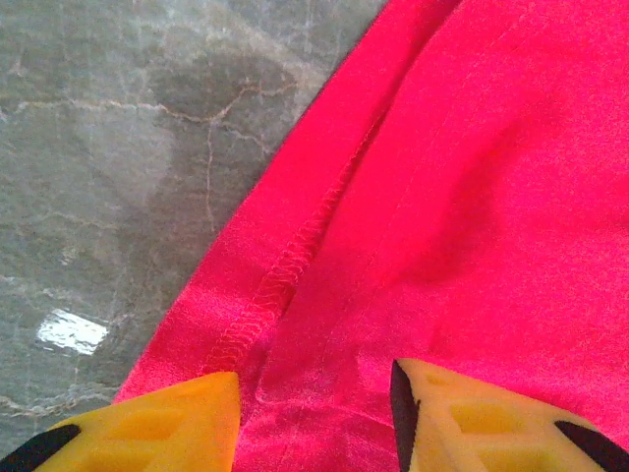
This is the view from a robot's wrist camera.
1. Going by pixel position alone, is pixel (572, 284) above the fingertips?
Yes.
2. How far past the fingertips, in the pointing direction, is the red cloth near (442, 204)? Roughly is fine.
Approx. 23 mm.
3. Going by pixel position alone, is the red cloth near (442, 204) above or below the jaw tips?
Above.
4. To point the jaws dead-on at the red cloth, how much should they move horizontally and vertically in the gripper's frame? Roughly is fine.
32 mm to the right, then 37 mm up.
